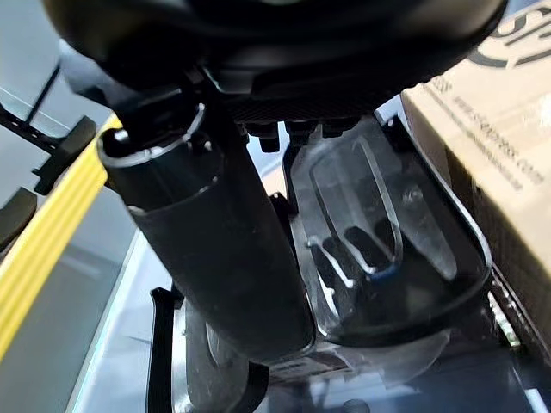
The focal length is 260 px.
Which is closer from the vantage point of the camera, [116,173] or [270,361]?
[116,173]

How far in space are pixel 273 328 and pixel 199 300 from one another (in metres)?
0.027

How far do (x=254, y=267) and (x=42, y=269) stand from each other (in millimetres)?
437

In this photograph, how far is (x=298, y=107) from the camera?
6.2 centimetres

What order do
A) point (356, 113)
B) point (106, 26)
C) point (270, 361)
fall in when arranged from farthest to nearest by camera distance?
point (270, 361) → point (356, 113) → point (106, 26)

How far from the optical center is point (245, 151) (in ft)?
0.224

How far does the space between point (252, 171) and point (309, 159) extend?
26.2 centimetres

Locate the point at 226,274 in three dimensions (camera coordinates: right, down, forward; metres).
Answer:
(-0.013, 0.016, 0.071)

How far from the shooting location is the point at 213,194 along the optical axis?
6.2cm

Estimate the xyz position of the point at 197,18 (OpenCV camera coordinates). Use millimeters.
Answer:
(-13, -33, 43)

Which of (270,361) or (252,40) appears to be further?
(270,361)

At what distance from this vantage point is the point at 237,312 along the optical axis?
8.0 centimetres

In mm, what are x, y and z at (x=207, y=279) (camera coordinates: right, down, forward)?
(-18, 18, 71)

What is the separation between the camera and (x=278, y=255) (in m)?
0.077

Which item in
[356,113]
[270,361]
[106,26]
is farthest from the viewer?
[270,361]

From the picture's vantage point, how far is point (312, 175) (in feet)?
1.005

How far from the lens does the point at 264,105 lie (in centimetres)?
6.1

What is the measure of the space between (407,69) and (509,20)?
300mm

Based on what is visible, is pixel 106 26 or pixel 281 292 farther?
pixel 281 292

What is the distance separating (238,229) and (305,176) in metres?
0.254

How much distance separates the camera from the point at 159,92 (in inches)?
2.08

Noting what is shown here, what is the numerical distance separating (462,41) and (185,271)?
3.07 inches

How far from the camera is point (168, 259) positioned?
2.70 inches
